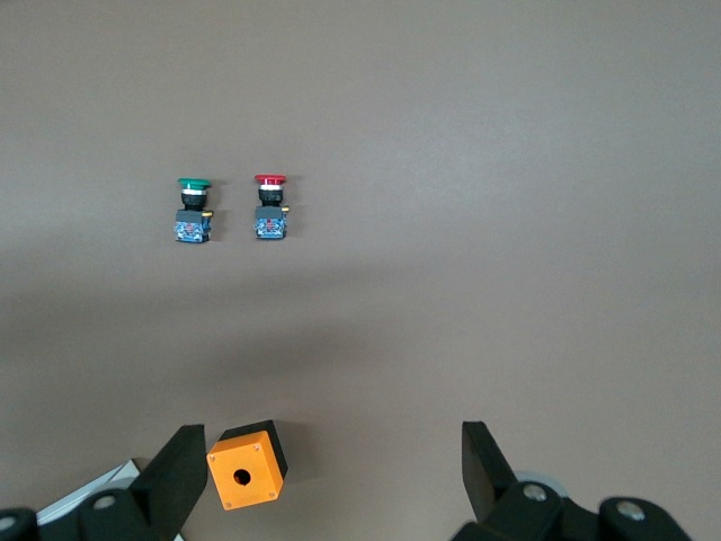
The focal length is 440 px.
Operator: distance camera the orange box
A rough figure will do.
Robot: 538 mm
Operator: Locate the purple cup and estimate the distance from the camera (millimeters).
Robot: can't see any purple cup
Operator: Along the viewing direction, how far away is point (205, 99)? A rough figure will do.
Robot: 540 mm
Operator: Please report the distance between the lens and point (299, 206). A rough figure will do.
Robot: 553 mm
